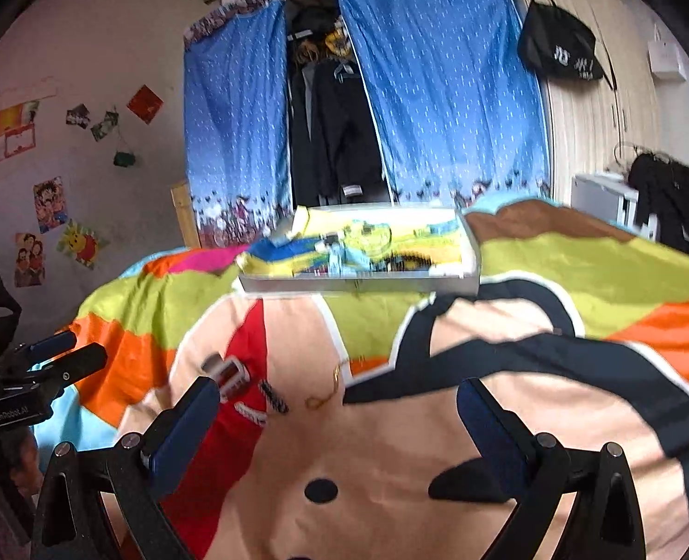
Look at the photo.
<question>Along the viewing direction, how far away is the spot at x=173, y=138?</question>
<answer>211.1 cm.</answer>
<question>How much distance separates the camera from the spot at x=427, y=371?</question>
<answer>About 29.4 cm.</answer>
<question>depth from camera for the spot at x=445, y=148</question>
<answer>Around 94.2 cm.</answer>
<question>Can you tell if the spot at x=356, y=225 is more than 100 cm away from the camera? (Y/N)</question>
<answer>N.</answer>
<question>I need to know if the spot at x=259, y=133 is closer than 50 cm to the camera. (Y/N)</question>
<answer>N.</answer>
